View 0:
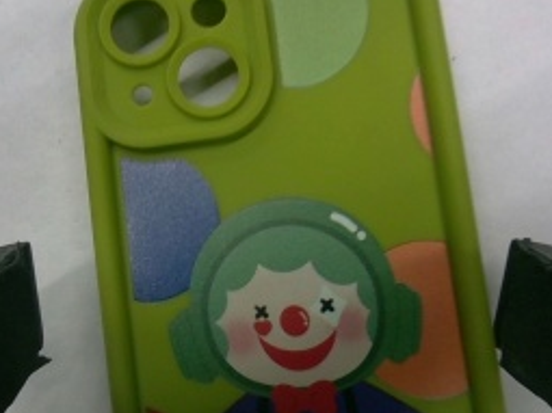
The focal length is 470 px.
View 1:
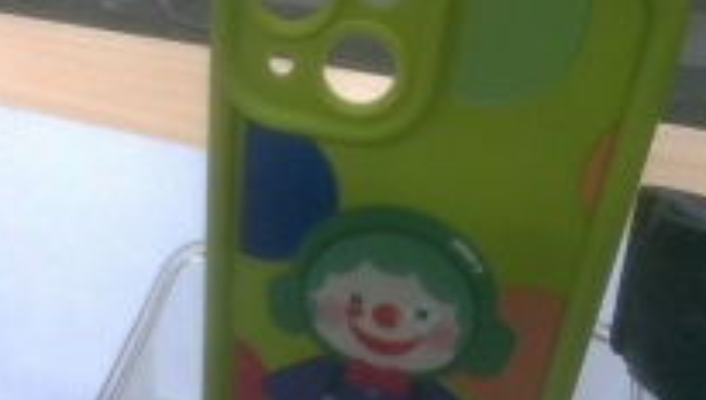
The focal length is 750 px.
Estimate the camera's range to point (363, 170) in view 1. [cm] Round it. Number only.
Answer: 14
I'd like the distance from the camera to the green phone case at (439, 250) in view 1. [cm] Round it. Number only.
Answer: 15
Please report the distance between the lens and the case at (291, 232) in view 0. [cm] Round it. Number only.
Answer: 10
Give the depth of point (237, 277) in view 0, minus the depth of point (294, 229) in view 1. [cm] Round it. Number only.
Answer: -5
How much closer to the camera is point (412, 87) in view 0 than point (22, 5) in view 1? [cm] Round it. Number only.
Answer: 145
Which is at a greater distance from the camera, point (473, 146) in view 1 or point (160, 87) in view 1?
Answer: point (160, 87) in view 1
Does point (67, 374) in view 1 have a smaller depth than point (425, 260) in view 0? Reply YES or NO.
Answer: NO.
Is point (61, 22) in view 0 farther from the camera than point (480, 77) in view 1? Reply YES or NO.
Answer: NO.
